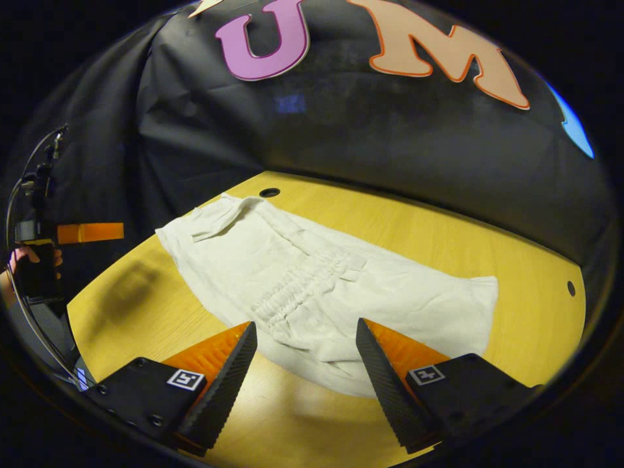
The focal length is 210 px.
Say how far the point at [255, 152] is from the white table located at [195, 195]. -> This image doesn't seem to have a white table in it.
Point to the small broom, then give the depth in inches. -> I'd need a view that shows the small broom, and this one doesn't.
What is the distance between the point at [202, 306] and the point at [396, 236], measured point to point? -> About 14.3 inches.
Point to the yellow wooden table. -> [441, 234]
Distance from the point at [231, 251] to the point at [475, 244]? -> Just about 19.2 inches.
